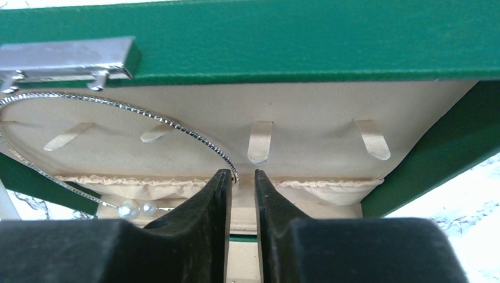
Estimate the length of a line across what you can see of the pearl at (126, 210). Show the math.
Actual size: about 1.5 cm
Endpoints: (118, 210), (140, 210)
Size in the image = 140 - 118 = 22 px
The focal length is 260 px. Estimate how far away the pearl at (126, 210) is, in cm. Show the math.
Distance = focal length * actual size / size in the image = 260 * 1.5 / 22 = 17.7 cm
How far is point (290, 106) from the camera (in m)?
0.09
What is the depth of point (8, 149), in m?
0.14
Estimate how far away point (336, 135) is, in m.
0.11
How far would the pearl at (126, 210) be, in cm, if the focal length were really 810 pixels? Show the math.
Distance = focal length * actual size / size in the image = 810 * 1.5 / 22 = 55.2 cm
